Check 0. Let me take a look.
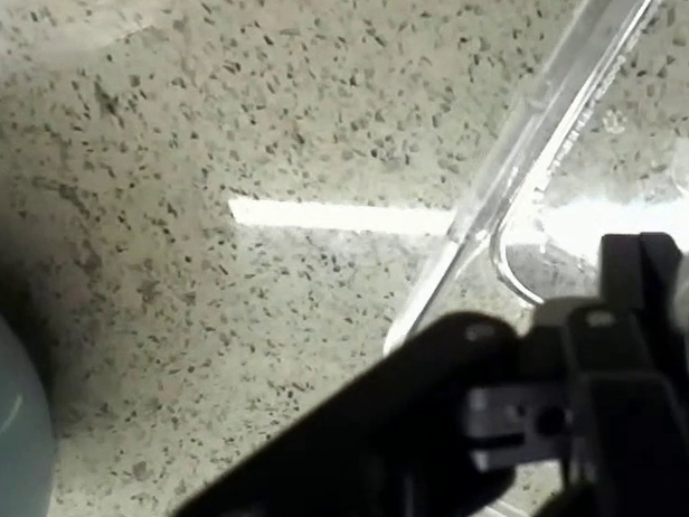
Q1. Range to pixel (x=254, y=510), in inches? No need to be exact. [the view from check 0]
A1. 4 in.

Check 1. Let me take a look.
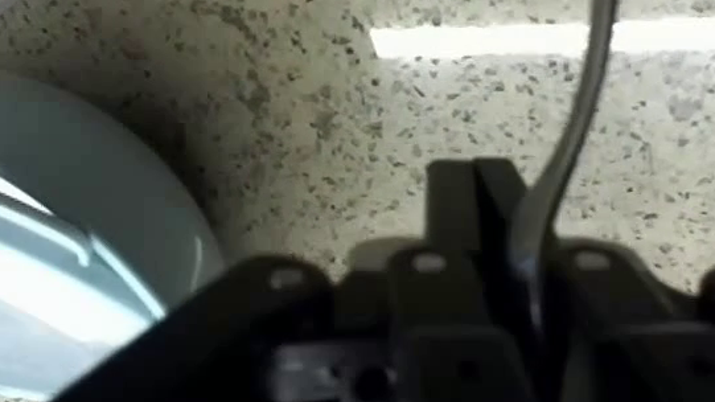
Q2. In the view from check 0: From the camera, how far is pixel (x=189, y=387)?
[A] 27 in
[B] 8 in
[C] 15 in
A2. C

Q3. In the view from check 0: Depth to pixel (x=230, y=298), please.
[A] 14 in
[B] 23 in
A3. A

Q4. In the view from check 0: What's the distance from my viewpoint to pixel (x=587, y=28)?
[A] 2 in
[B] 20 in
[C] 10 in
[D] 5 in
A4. C

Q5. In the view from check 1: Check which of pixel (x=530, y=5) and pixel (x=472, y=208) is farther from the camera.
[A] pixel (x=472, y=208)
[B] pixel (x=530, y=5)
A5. B

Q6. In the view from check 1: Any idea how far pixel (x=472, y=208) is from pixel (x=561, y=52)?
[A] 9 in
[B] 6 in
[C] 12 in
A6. B

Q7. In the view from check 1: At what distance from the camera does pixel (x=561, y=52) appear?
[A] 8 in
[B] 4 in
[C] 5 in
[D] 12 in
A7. D

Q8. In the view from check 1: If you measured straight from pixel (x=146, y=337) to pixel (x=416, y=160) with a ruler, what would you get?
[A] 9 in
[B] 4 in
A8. A

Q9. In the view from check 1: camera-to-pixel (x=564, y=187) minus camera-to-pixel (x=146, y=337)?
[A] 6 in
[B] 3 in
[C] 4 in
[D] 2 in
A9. D

